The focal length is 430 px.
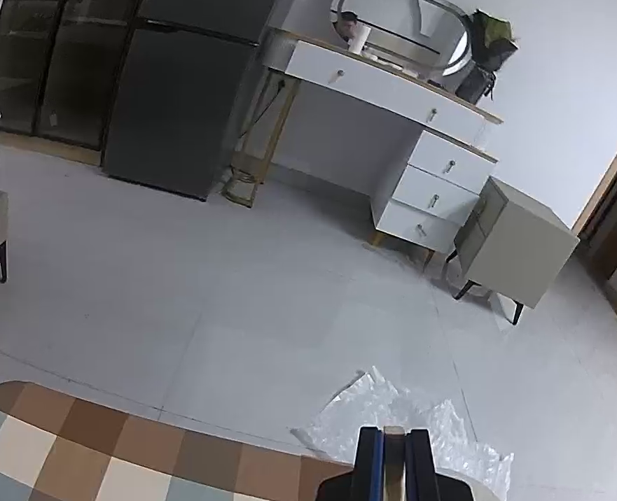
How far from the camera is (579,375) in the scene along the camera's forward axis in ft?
4.932

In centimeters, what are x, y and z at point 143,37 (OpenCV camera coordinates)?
(-62.4, -79.6, 136.9)

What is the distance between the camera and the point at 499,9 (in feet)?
5.438

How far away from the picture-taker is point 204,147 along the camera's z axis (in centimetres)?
159.4

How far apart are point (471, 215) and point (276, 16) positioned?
3.884 feet

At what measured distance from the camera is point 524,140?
75.87 inches

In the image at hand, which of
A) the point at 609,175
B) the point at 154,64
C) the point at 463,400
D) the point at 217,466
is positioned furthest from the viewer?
the point at 609,175

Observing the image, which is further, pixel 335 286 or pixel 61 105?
pixel 61 105

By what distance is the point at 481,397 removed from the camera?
46.33 inches

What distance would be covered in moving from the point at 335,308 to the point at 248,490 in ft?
3.265

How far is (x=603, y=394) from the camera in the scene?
4.661ft

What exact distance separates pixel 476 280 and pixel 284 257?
764 millimetres

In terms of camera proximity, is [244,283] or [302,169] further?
[302,169]

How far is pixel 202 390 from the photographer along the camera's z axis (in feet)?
2.947

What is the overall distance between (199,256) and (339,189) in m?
0.998

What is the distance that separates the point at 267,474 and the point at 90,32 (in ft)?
5.844

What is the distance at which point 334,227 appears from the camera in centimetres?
188.4

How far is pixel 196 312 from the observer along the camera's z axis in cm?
112.0

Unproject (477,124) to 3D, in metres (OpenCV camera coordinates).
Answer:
(0.626, -0.514, 1.542)

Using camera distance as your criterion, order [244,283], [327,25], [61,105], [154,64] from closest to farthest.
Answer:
[244,283] → [154,64] → [61,105] → [327,25]

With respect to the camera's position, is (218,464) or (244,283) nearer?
(218,464)

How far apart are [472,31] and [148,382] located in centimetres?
184.2

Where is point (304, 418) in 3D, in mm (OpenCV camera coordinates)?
(-16, 371, 917)
